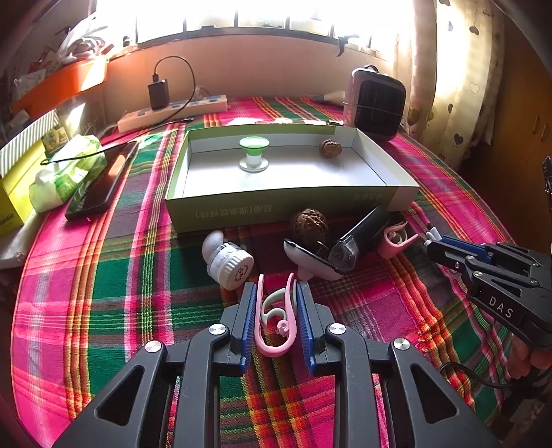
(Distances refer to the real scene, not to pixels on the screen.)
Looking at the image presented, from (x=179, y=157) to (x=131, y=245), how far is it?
94 mm

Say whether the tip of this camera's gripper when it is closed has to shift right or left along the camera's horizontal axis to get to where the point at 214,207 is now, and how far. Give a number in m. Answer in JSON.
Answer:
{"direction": "left", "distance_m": 0.045}

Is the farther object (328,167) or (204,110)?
(204,110)

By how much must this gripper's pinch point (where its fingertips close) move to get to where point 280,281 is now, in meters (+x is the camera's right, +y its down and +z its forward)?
(0.004, -0.002, 0.015)

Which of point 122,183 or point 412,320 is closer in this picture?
point 412,320

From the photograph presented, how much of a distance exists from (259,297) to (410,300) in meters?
0.120

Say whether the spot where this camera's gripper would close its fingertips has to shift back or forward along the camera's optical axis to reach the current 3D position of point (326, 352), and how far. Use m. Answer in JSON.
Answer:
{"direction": "back", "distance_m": 0.063}

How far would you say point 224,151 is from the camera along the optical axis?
25.6 cm

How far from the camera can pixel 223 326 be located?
0.077 m

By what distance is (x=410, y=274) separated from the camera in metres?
0.154

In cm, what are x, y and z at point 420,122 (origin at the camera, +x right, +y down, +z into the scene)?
(38.4, -29.7, 40.9)

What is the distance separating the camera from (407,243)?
0.156 meters

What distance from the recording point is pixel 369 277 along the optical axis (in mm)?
151

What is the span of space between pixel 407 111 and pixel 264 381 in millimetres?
635

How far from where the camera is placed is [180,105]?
0.357 m

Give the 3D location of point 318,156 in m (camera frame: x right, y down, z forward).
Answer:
(0.057, -0.103, 0.264)

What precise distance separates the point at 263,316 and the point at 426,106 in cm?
61.7

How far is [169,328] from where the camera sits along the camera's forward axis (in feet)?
0.377

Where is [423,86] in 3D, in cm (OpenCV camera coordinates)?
(37.3, -37.3, 33.8)

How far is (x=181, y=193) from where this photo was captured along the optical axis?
188mm

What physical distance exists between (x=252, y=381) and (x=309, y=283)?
0.077m

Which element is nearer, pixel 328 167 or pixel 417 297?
pixel 417 297

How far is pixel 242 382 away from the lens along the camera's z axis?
99 millimetres

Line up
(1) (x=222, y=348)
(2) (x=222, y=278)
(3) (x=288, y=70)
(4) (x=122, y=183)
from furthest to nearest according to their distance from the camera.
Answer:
1. (3) (x=288, y=70)
2. (4) (x=122, y=183)
3. (2) (x=222, y=278)
4. (1) (x=222, y=348)

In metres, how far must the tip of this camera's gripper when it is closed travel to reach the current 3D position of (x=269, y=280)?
0.016

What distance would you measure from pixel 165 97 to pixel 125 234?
0.358 m

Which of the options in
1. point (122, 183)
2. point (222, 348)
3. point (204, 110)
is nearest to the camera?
point (222, 348)
